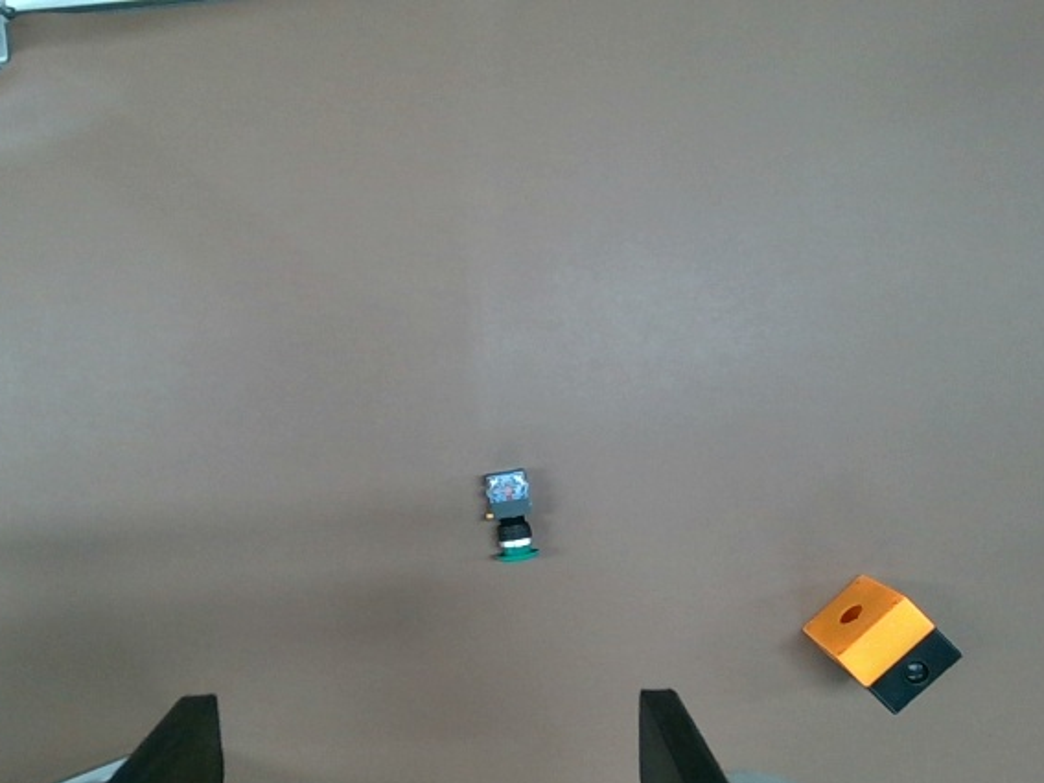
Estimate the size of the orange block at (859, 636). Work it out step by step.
Actual size: about 7.2 cm
Edge pixels: (836, 661), (901, 595)
Size in the image = sqrt((901 - 836)^2 + (661 - 595)^2) = 93 px
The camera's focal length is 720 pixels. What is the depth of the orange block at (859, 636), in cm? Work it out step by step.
Depth = focal length * actual size / size in the image = 720 * 7.2 / 93 = 55.7 cm
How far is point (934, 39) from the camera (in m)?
0.589
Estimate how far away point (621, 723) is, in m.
0.647
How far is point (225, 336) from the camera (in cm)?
64.9
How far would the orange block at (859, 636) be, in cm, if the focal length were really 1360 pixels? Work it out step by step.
Depth = focal length * actual size / size in the image = 1360 * 7.2 / 93 = 105.3 cm
